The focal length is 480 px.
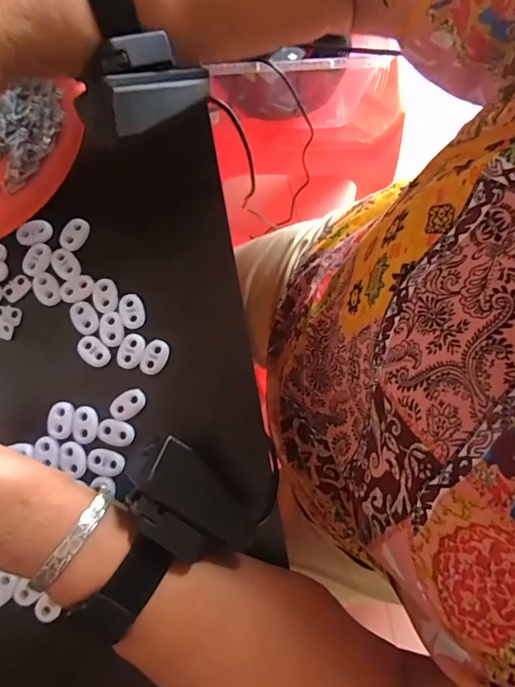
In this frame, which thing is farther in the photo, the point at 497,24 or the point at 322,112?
the point at 322,112

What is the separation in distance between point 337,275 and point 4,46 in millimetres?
245

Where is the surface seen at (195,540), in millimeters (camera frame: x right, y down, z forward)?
(-30, 95, 231)

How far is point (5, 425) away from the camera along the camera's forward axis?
0.306 meters

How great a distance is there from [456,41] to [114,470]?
0.980 feet

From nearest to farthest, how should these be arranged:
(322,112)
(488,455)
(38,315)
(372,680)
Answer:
(488,455) < (372,680) < (38,315) < (322,112)

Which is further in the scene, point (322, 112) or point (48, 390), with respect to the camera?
point (322, 112)

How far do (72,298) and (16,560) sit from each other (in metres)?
0.163

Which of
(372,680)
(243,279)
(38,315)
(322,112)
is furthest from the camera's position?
(322,112)

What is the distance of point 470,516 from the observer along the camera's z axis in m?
0.202

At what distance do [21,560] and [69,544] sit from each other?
2.1 centimetres

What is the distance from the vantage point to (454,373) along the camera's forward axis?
0.217 metres

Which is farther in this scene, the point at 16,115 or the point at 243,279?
the point at 243,279

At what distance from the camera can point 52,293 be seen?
1.034 ft

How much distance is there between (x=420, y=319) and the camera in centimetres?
23.1

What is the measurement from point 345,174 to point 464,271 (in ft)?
1.835

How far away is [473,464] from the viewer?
8.23 inches

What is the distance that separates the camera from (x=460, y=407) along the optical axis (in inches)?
8.47

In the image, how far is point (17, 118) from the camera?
32.8cm

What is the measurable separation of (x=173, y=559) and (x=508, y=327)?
7.18 inches

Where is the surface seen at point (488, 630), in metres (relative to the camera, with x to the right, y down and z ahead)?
(0.095, 0.118, 0.198)

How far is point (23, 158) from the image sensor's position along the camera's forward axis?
0.327 m

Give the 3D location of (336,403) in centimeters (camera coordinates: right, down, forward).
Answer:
(5.6, 4.3, 34.5)
